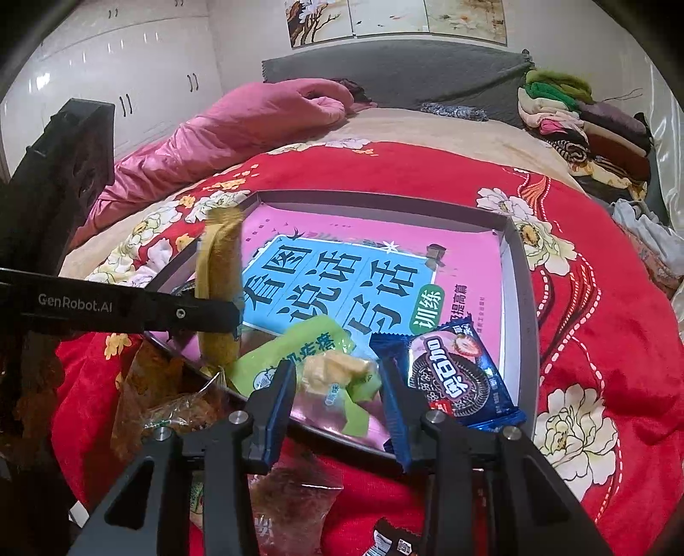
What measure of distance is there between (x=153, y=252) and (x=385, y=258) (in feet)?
0.984

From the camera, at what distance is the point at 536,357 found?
0.110 m

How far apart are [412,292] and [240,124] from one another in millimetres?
714

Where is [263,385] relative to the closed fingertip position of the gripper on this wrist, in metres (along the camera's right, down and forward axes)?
(-0.042, 0.010, 0.002)

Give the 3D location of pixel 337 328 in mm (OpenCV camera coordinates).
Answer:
(-1, 19, 173)

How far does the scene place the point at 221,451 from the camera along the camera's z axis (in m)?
0.060

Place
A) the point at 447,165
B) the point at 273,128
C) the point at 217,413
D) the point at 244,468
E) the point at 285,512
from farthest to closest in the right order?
the point at 273,128, the point at 447,165, the point at 217,413, the point at 285,512, the point at 244,468

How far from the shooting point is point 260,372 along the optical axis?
139 millimetres

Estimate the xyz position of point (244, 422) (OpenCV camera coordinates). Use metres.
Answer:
(-0.030, 0.039, 0.073)

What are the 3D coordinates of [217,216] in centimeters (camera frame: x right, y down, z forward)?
(-7.7, -5.2, 14.7)

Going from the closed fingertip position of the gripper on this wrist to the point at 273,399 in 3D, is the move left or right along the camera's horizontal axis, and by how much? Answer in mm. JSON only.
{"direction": "left", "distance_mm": 25}

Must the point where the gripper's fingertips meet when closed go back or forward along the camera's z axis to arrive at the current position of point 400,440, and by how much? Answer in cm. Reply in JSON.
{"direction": "back", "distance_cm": 5.6}

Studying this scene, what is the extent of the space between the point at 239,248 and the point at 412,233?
16.7cm

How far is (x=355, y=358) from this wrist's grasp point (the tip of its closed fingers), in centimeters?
1.0

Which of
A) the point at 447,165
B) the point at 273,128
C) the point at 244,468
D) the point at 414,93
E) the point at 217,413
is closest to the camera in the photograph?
the point at 244,468

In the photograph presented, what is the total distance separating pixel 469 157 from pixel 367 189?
1.103ft

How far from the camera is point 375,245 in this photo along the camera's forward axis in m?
0.239

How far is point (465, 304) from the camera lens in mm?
178

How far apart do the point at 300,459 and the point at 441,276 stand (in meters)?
0.168

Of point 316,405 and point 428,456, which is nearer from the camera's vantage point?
point 428,456

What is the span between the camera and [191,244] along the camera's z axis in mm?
241

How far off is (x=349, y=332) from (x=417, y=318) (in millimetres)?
49

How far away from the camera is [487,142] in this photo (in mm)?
633

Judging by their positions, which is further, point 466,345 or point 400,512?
point 466,345

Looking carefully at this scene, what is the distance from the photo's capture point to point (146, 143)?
5.041 feet

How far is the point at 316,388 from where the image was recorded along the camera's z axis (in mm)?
122

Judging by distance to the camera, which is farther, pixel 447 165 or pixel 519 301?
pixel 447 165
